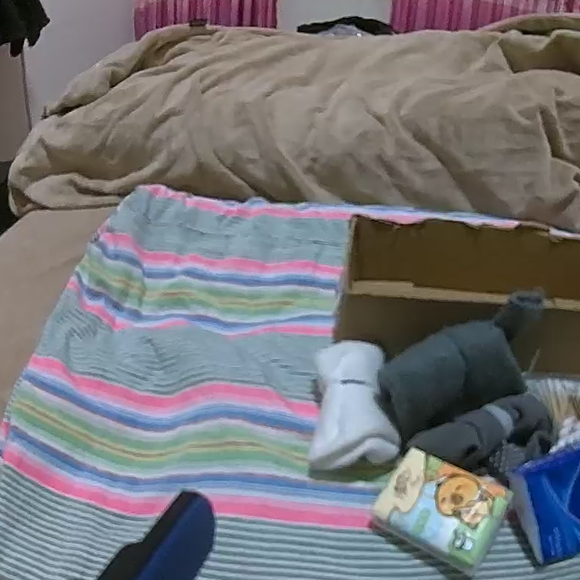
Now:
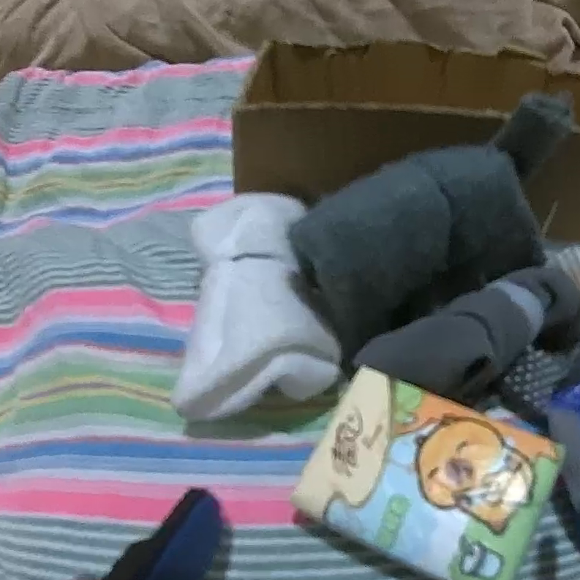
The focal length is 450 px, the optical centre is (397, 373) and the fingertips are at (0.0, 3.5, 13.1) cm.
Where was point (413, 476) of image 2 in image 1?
[434, 501]
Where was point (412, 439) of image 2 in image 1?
[435, 483]
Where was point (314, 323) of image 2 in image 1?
[387, 423]
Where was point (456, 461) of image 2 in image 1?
[455, 494]
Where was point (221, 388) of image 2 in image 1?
[336, 454]
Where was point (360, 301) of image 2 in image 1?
[412, 414]
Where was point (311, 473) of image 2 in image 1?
[382, 497]
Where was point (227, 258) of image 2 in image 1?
[338, 381]
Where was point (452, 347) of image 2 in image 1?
[458, 439]
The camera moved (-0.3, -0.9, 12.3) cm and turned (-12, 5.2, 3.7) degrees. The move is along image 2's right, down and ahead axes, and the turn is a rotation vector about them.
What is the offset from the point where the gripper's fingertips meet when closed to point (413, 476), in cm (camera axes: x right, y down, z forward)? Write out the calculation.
Same point in image 1: (434, 501)
Lens distortion: too large to triangulate
Estimated depth: about 11.1 cm
Right of the camera = (x - centre x) * depth / focal length = (413 - 397) * 11.1 / 450 = 0.4 cm
Down from the camera = (y - centre y) * depth / focal length = (476 - 373) * 11.1 / 450 = 2.5 cm
From the fingertips = (right, down, depth) - fingertips = (0.4, 2.5, 11.1) - (0.0, 3.5, 13.1) = (0.4, -1.0, -2.0) cm
Would the fingertips close on that exact spot? maybe
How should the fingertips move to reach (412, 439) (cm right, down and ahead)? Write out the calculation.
Same point in image 1: (435, 483)
Lens distortion: too large to triangulate
Estimated depth: about 11.6 cm
Right of the camera = (x - centre x) * depth / focal length = (412 - 397) * 11.6 / 450 = 0.4 cm
Down from the camera = (y - centre y) * depth / focal length = (439 - 373) * 11.6 / 450 = 1.7 cm
From the fingertips = (right, down, depth) - fingertips = (0.4, 1.7, 11.6) - (0.0, 3.5, 13.1) = (0.4, -1.8, -1.5) cm
Would the fingertips close on that exact spot? no
